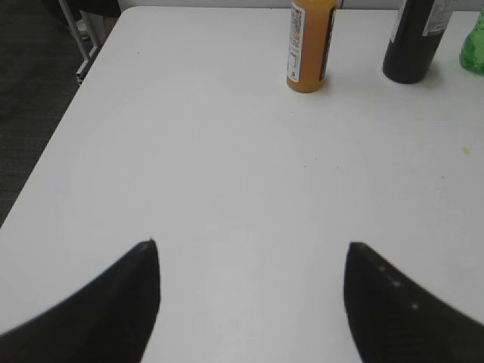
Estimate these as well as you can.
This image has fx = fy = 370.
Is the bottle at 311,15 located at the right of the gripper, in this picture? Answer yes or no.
yes

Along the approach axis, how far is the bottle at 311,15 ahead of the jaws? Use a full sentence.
Looking down the gripper's axis, the fingertips are behind the bottle at 311,15 by 345 mm.

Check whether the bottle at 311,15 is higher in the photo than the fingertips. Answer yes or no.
Yes.

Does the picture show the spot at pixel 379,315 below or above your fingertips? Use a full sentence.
In the picture, the spot at pixel 379,315 is below the fingertips.

